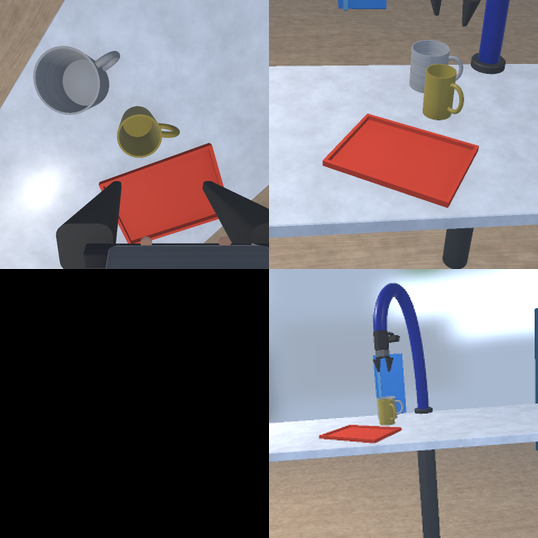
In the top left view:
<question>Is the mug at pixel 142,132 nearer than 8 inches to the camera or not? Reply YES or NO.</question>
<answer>NO</answer>
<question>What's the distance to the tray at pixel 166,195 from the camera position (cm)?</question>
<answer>approx. 39.0 centimeters</answer>
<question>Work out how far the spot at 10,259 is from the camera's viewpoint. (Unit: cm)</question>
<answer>approx. 43.8 centimeters</answer>
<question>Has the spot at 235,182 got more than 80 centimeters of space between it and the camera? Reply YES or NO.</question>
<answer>NO</answer>
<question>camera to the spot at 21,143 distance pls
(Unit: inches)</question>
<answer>approx. 14.1 inches</answer>
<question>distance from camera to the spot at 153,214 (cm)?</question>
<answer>approx. 40.4 centimeters</answer>
